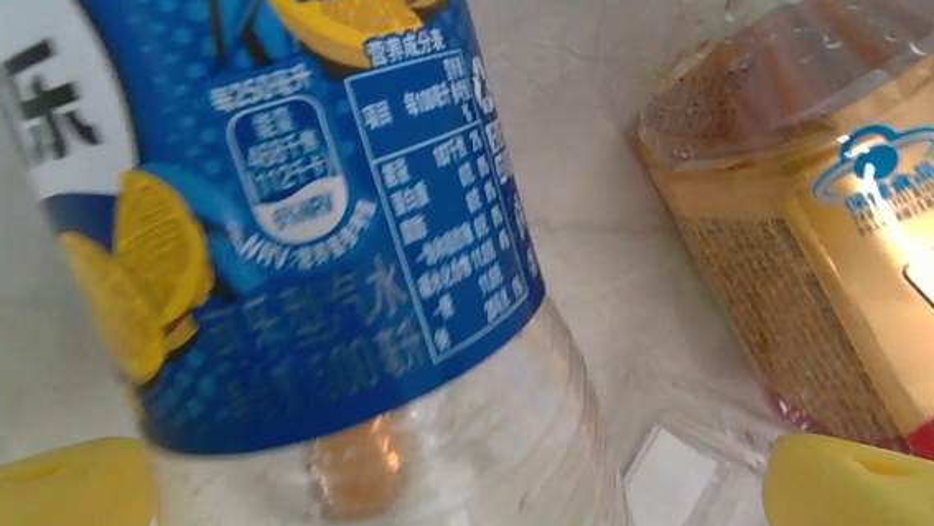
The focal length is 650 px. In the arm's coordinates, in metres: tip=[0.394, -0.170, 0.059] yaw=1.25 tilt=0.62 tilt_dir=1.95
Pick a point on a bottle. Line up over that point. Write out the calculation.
Bottle: at (218, 25)
Going straight down, the gripper lands at: (360, 394)
Offset right in the picture ≈ -0.033 m
Offset up in the picture ≈ 0.055 m
Picture right, in the arm's axes = (cos(yaw), sin(yaw)) = (cos(1.25), sin(1.25)) = (0.315, 0.949)
Picture up, in the arm's axes = (-sin(yaw), cos(yaw)) = (-0.949, 0.315)
Move = offset right × picture right + offset up × picture up = -0.033 × (0.315, 0.949) + 0.055 × (-0.949, 0.315) = (-0.063, -0.014) m
New position = tip + move = (0.394, -0.170) + (-0.063, -0.014) = (0.331, -0.184) m
Length of the move = √((-0.063)² + (-0.014)²) = 0.065 m
Already lined up (within 0.02 m)? 0.065 ≥ 0.02, so no
